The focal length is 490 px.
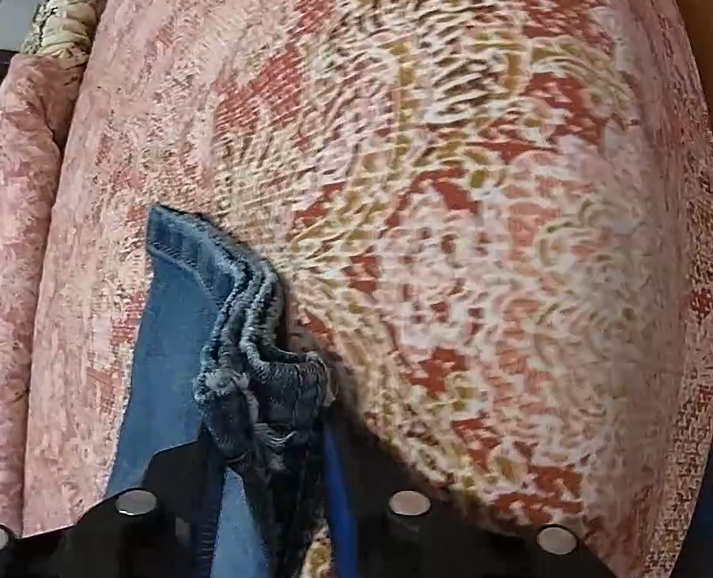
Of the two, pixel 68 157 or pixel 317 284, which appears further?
pixel 68 157

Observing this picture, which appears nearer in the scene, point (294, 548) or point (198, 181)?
point (294, 548)

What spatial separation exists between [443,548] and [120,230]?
0.336 m

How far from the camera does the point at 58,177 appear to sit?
78.8 cm

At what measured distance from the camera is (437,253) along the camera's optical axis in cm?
10.2

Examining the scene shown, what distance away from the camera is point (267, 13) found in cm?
20.1

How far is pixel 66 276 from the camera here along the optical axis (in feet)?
1.751

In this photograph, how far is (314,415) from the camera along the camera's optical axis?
106mm

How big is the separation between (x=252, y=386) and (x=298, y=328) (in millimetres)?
31

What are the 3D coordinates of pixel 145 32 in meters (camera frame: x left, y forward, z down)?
(0.206, 0.419, -0.269)

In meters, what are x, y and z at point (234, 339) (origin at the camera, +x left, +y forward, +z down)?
(0.029, 0.115, 0.012)

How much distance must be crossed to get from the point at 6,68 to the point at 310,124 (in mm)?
2132

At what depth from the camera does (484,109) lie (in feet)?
0.318

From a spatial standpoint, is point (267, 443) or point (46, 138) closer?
point (267, 443)

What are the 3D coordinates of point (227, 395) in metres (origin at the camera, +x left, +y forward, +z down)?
(0.027, 0.100, 0.023)

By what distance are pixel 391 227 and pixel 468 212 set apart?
0.023 meters

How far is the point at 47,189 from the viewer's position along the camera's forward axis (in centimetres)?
76.5

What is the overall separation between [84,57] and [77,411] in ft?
2.775

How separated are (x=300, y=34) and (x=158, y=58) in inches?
9.68

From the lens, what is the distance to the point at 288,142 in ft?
0.532

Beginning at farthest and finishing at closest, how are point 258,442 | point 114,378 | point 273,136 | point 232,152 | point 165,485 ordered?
point 114,378 > point 232,152 > point 273,136 > point 258,442 > point 165,485

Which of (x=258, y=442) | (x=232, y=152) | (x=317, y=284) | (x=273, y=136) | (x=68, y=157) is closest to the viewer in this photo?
(x=258, y=442)

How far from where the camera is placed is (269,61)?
190 millimetres
